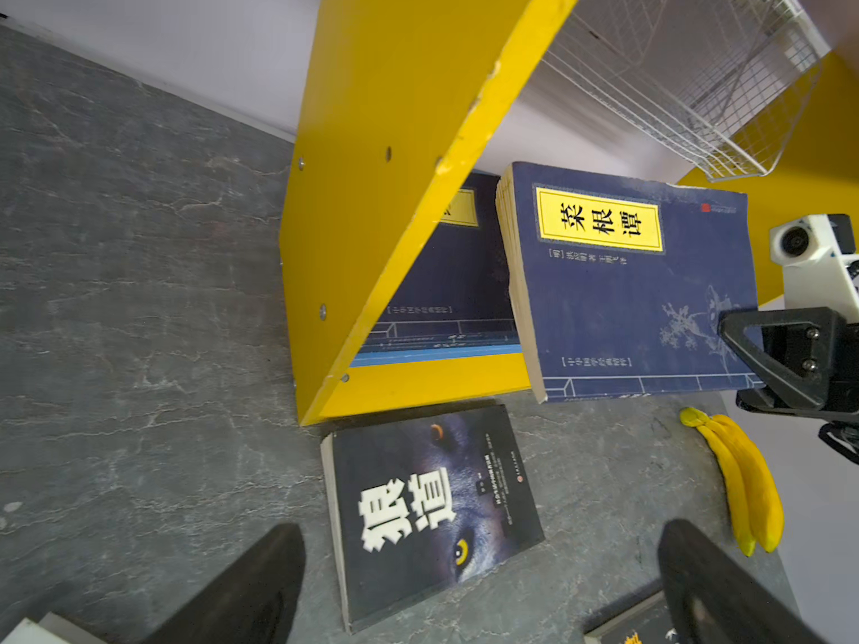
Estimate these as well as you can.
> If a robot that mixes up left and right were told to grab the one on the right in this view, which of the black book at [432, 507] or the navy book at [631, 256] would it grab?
the black book
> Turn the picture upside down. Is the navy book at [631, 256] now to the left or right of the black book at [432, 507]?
left
